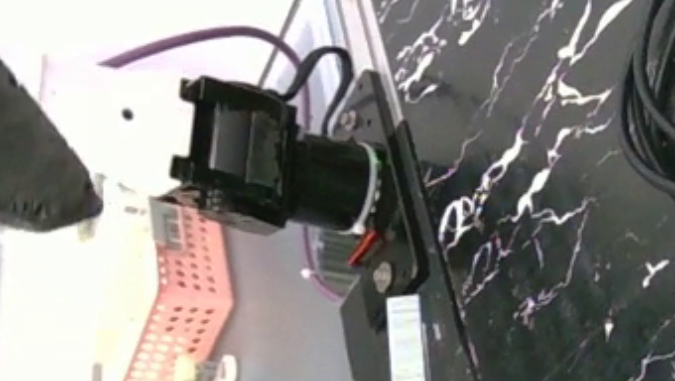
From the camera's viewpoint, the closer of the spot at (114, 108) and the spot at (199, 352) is the spot at (114, 108).
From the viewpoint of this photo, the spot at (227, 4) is 34.2 inches away.
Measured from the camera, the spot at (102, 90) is 19.8 inches away.
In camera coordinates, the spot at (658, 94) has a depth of 14.2 inches.
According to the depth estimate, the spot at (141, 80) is 20.2 inches from the camera.
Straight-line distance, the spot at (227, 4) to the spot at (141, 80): 14.7 inches.
